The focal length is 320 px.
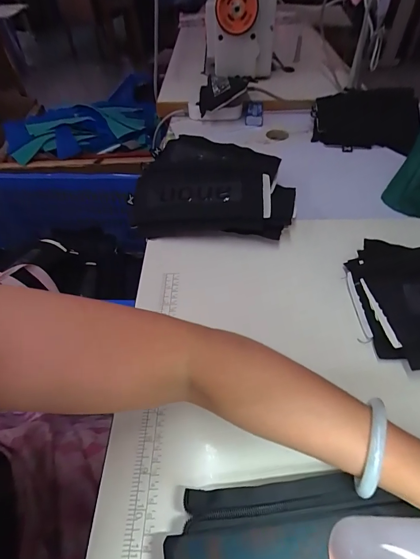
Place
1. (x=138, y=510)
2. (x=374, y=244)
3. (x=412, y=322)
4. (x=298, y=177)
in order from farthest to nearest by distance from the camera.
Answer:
(x=298, y=177), (x=374, y=244), (x=412, y=322), (x=138, y=510)

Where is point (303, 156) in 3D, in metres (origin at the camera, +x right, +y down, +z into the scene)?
(0.203, -0.270, 0.691)

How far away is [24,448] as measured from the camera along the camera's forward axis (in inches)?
15.45

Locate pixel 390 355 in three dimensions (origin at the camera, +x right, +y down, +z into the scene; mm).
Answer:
(189, 80, 333)

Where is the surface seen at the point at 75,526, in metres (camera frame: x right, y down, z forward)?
(-0.145, 0.267, 0.342)

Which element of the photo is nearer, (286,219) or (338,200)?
(286,219)

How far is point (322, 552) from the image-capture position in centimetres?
22.7

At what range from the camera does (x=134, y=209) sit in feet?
1.620

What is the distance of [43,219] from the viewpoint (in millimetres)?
859

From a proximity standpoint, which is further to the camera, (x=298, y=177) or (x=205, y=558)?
(x=298, y=177)

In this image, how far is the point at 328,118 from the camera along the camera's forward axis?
2.362 ft

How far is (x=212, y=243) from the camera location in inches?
17.79

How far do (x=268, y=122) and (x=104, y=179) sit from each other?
429 millimetres

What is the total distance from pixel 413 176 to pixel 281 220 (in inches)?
8.86

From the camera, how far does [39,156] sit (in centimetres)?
89.8

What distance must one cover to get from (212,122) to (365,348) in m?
0.662

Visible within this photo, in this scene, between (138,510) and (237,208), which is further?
(237,208)

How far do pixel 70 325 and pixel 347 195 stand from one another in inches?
24.47

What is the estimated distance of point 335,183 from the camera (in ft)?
2.195

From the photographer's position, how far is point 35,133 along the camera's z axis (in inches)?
34.35

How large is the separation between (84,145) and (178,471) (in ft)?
3.001

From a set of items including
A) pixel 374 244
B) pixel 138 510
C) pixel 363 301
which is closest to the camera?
pixel 138 510

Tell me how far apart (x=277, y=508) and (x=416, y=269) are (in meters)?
0.302
